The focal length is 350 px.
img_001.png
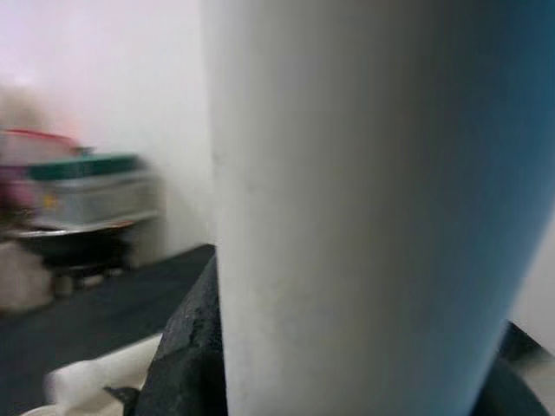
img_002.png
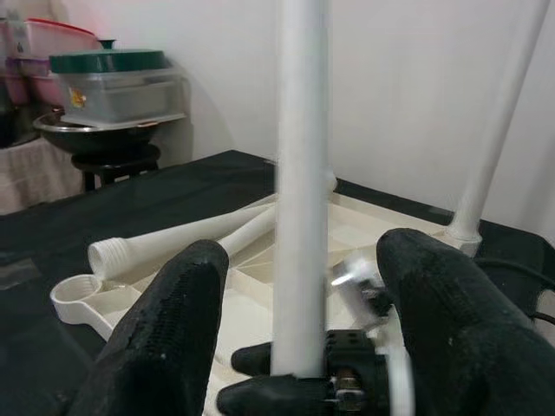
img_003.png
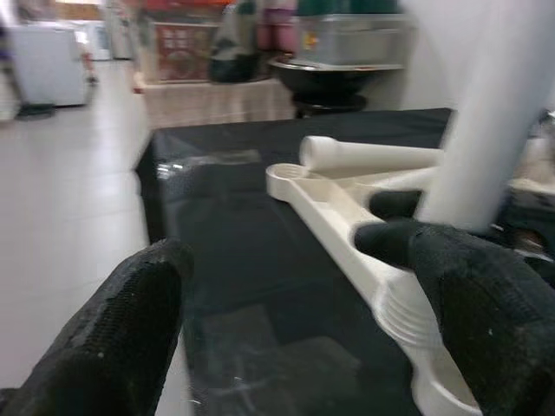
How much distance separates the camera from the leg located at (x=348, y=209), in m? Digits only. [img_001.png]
0.050
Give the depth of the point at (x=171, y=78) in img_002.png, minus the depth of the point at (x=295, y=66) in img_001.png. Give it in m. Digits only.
0.972
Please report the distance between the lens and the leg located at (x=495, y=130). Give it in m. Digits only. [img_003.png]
0.164
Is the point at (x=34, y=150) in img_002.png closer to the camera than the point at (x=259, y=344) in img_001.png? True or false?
false
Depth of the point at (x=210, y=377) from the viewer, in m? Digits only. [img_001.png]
0.066
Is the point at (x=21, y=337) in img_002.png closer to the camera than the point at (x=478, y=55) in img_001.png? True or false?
false
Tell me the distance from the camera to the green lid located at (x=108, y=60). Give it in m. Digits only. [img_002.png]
0.863
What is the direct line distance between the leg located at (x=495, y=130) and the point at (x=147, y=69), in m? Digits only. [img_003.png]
1.137
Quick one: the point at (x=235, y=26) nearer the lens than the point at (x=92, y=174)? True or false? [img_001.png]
true
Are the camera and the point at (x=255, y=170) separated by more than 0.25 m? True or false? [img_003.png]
true
